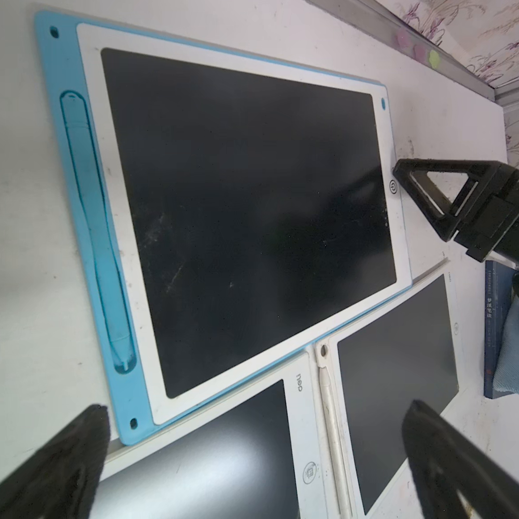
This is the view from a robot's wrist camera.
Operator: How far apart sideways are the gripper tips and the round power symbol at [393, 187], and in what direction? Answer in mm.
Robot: 136 mm to the right or so.
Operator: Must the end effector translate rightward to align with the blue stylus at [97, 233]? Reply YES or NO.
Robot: NO.
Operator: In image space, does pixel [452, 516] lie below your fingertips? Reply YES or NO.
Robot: YES.
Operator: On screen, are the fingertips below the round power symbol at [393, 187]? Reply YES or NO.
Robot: YES.
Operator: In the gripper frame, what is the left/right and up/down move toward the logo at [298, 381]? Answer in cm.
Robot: Move 2.9 cm to the right and 8.9 cm down.
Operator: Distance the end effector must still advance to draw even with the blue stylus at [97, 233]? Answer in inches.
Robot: 2.7 in along the approach axis.
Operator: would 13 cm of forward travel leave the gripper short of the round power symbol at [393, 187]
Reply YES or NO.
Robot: YES.
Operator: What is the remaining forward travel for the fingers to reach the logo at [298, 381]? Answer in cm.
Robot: Estimated 8.9 cm.
